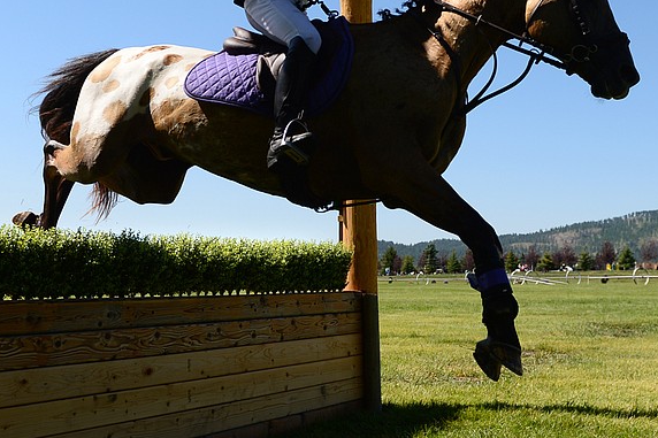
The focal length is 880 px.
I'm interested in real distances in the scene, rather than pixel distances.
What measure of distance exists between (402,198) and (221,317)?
1.95 metres

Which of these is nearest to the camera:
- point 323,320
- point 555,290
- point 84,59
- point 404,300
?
point 84,59

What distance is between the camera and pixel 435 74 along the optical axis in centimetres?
425

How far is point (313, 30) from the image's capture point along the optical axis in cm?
404

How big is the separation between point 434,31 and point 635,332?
1327cm

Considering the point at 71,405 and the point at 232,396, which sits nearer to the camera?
the point at 71,405

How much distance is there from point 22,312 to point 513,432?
3578 mm

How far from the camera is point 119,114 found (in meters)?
4.60

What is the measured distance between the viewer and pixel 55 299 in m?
4.59

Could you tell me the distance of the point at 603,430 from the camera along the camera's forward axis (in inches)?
250

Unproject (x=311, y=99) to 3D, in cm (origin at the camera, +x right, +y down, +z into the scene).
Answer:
(-8, -55, 404)

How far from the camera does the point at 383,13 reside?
15.4 feet

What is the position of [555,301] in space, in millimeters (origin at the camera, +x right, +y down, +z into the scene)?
(7071, 2571, 28458)

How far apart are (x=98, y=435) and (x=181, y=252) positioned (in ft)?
4.15

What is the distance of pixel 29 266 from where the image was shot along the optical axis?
4448 millimetres

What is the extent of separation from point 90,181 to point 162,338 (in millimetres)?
1019

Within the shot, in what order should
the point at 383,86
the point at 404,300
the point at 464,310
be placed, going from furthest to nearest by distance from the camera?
the point at 404,300, the point at 464,310, the point at 383,86

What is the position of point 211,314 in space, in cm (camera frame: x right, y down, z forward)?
(-73, 59, 547)

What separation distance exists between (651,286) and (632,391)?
3872 cm

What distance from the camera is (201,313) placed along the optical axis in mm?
5392

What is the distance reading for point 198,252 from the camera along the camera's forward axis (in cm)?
563

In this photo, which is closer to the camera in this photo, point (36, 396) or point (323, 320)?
point (36, 396)

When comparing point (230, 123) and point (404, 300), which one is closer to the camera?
point (230, 123)
